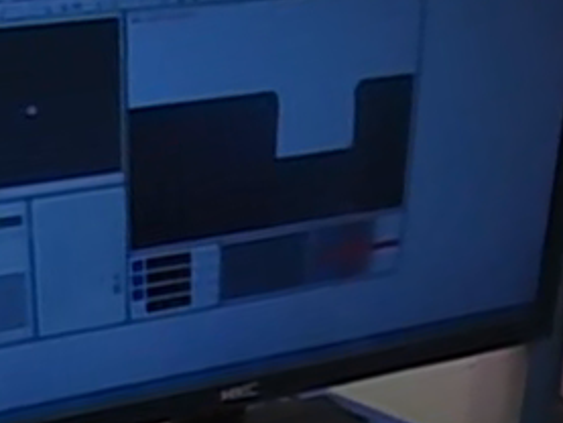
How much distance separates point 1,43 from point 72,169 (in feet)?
0.274

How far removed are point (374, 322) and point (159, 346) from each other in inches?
5.89

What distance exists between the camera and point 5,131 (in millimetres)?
658

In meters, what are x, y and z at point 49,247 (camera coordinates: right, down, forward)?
(-0.133, 0.020, 0.691)

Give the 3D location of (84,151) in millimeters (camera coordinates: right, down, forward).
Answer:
(-111, -33, 682)

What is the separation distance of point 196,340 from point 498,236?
215 mm

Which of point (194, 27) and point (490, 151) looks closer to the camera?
point (194, 27)

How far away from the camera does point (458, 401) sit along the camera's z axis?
1725 millimetres

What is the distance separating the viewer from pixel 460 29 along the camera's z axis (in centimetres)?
76.2

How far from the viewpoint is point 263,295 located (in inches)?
30.42

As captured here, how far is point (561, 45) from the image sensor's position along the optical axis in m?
0.782

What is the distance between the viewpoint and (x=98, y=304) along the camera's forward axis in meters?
0.718

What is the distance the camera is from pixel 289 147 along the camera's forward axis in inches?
28.97

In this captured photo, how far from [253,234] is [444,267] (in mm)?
142

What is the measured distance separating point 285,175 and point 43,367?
0.186 metres

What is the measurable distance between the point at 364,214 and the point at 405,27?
0.118 metres

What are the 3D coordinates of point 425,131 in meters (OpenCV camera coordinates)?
(0.089, -0.049, 0.778)

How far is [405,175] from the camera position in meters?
0.783

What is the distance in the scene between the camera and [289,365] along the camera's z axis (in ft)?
2.650
